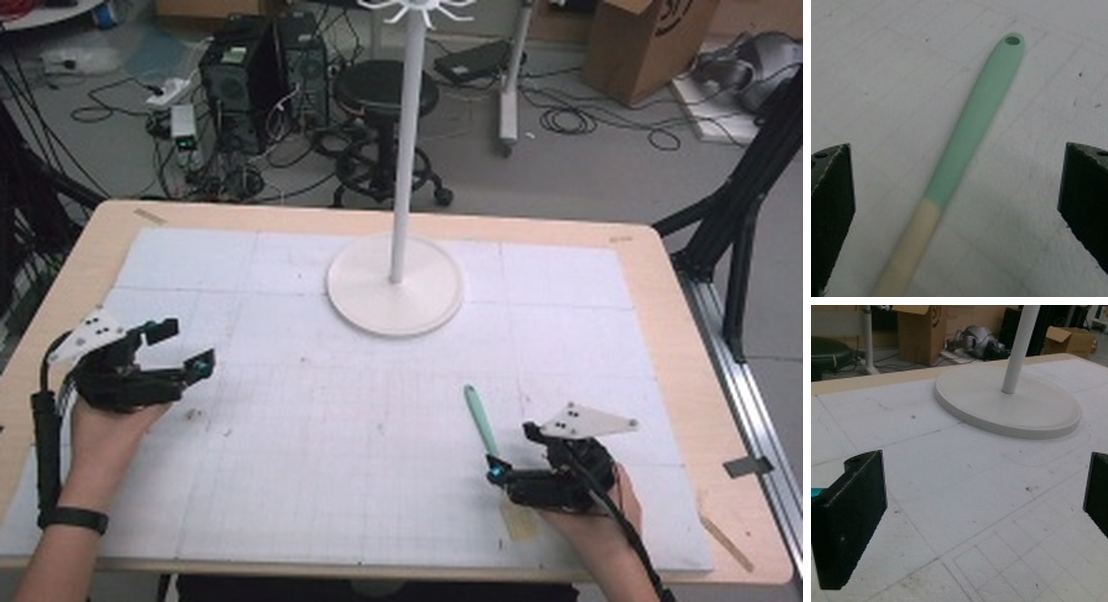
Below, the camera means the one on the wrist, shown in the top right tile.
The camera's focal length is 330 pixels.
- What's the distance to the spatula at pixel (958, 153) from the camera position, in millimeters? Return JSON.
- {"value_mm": 139}
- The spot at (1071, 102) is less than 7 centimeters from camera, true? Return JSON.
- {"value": false}
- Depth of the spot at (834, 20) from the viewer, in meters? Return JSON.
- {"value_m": 0.194}
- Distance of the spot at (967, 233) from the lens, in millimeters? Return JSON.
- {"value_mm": 123}
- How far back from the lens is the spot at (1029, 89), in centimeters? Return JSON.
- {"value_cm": 16.2}
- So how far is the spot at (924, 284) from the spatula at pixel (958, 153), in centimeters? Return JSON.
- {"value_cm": 5.4}
